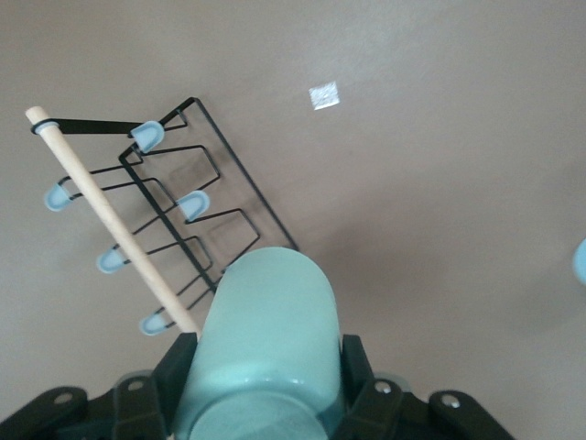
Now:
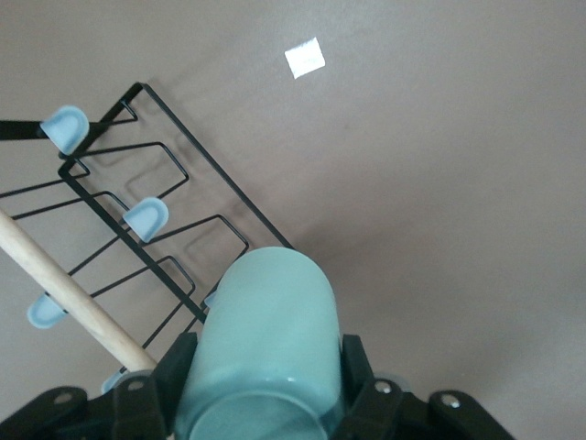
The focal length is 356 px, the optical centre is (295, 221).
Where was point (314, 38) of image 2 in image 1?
[333, 82]
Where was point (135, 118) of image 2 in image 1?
[185, 124]
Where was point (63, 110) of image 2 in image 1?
[148, 123]
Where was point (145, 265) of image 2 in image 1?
[175, 241]
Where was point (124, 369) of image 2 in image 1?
[161, 309]
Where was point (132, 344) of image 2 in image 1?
[170, 291]
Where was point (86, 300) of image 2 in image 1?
[144, 255]
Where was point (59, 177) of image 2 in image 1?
[119, 163]
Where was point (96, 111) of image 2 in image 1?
[155, 114]
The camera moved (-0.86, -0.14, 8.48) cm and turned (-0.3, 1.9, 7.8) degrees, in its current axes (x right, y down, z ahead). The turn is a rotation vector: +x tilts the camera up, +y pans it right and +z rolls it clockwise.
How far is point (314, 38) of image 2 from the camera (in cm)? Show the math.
In image 1: (333, 82)
Lens distortion: small
With the camera's turn undone = (333, 82) rotated by (0.3, -1.9, -7.8) degrees = (302, 77)
Parallax in y = 77 - 38 = 39 px
Pixels from centre = 77 - 221 = -144 px
Depth = (focal length × move down - pixels from centre × move ahead) / parallax = (356 × (-0.14) - (-144) × 8.48) / 39 = (-49.84 - (-1221.12)) / 39 = 1171.28 / 39 = 30.0 cm
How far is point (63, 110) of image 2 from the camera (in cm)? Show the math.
In image 1: (148, 123)
Lens distortion: small
With the camera's turn undone = (148, 123) rotated by (0.3, -1.9, -7.8) degrees = (121, 142)
Parallax in x = 121 - 63 = 58 px
Pixels from centre = 121 - 295 = -174 px
Depth = (focal length × move right - pixels from centre × move ahead) / parallax = (356 × (-0.86) - (-174) × 8.48) / 58 = (-306.16 - (-1475.52)) / 58 = 1169.36 / 58 = 20.2 cm
